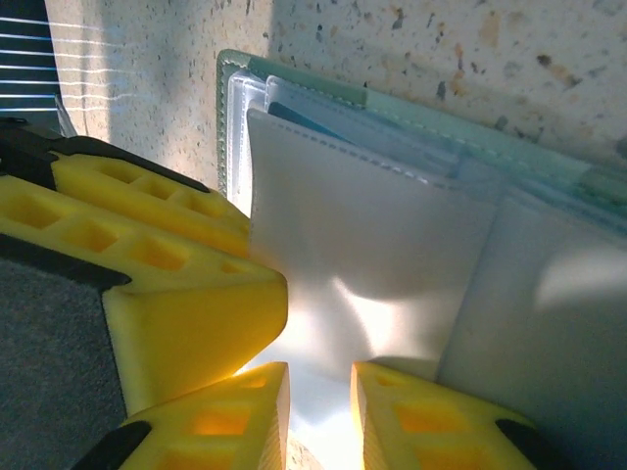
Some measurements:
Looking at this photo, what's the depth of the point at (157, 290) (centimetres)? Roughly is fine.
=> 6
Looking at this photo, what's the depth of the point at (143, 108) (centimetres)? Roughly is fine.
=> 21
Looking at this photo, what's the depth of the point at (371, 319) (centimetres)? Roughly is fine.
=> 8
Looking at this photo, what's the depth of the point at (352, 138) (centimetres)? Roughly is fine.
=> 8
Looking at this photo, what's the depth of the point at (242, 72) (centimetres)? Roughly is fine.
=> 12
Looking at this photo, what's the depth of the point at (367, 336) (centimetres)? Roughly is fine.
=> 9
